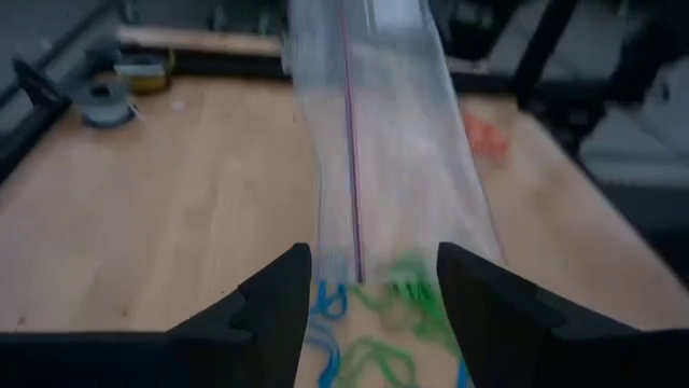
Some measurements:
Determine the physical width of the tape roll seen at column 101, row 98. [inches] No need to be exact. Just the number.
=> 2
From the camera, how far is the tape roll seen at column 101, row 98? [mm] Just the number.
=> 429
